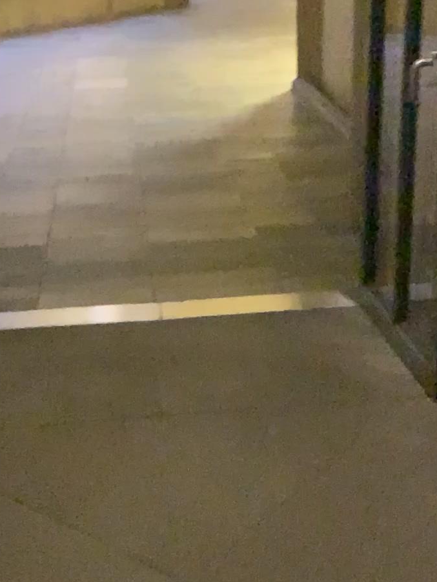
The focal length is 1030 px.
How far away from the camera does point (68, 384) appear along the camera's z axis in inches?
130

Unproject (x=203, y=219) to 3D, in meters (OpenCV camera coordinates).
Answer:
(-0.07, -0.33, 4.82)

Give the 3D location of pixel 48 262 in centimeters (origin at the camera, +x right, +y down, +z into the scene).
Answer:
(-71, -12, 434)

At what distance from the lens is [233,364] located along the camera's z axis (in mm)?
3415

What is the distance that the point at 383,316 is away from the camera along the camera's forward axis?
139 inches

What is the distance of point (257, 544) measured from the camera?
249cm

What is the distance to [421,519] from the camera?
8.40 ft

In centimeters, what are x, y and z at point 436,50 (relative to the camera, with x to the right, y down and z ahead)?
(67, -74, 316)

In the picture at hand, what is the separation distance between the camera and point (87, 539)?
8.32ft

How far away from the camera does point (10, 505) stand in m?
2.68

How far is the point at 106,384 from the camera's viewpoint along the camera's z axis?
331cm

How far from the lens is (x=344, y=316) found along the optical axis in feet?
12.3
